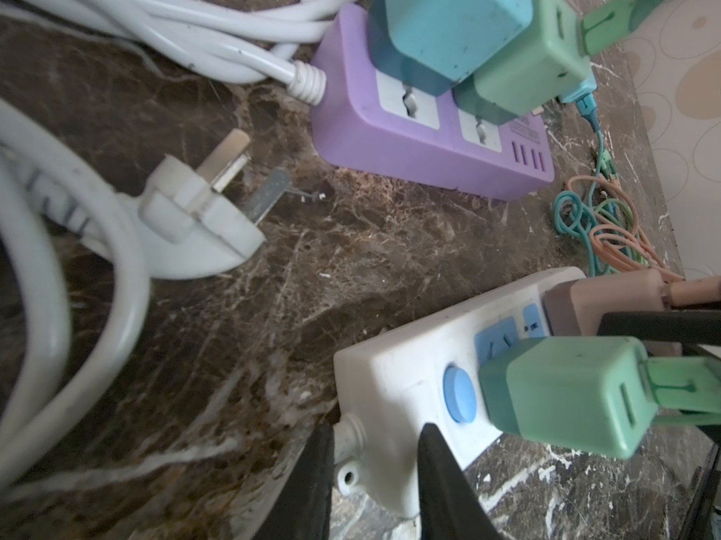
the surface at (432, 264) → the surface at (94, 269) length	13.4 cm
the surface at (422, 518) z distance from camera	8.6 cm
sensor-to-surface at (577, 367) distance	9.8 cm
